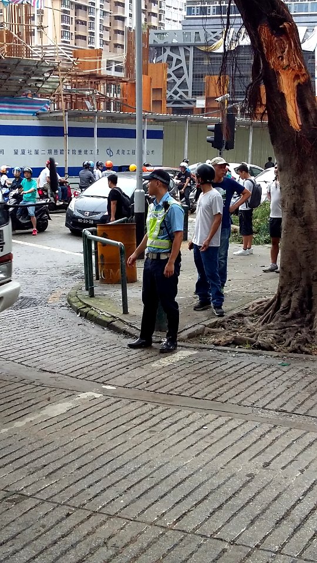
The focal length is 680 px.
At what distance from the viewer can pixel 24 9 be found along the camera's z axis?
110ft

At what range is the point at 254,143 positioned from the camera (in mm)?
39125

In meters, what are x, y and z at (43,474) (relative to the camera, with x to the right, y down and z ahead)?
(-0.74, 1.23, 4.37)

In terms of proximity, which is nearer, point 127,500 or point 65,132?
point 127,500

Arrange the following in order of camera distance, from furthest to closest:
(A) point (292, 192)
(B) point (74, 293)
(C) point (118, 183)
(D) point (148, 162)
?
1. (D) point (148, 162)
2. (C) point (118, 183)
3. (B) point (74, 293)
4. (A) point (292, 192)

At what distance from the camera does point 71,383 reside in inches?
246

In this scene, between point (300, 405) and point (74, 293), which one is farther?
point (74, 293)

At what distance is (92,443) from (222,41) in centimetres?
533

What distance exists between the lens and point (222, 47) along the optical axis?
8.07m

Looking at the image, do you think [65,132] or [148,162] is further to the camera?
[148,162]

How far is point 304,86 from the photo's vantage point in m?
7.31

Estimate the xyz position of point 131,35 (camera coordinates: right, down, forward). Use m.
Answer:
(-1.46, -13.43, 37.22)

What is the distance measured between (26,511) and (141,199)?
31.0 feet

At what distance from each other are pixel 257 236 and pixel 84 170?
8.29 m

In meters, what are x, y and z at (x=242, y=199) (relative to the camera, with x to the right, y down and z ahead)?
(1.19, -1.16, 9.68)

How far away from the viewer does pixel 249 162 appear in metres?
36.8

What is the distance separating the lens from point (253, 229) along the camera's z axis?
1759 centimetres

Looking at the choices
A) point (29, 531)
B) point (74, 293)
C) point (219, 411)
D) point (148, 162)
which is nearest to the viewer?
point (29, 531)

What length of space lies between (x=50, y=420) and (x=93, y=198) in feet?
41.2

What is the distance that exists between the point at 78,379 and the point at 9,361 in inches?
38.5

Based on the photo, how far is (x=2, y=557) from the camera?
3430mm

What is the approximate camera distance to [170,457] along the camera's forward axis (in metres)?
4.61

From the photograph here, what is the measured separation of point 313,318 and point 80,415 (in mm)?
3157
